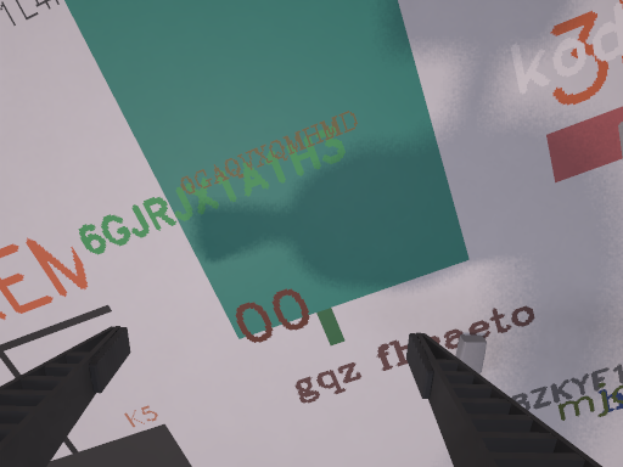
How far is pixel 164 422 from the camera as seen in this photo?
198 millimetres

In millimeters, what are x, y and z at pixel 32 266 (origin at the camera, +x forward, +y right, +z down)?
(170, -127, 15)

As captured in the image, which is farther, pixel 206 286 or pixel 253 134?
pixel 206 286

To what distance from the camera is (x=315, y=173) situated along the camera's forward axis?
0.519 feet

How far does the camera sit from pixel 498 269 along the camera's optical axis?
0.564ft

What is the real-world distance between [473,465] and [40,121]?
0.612 feet

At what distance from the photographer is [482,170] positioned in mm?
158

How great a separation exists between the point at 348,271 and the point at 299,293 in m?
0.025

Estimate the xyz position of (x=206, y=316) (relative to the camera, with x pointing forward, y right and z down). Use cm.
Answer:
(17.9, -5.0, 4.0)

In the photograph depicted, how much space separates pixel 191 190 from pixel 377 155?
0.263ft

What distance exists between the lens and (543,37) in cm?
14.3

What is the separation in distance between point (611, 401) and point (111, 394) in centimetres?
25.9

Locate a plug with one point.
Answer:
(472, 350)

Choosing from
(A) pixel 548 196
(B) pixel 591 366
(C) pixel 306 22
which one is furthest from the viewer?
(B) pixel 591 366

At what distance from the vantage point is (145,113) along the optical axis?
0.150 m

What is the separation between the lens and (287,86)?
14.8cm

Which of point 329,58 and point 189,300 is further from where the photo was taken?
point 189,300

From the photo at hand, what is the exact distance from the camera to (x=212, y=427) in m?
0.199
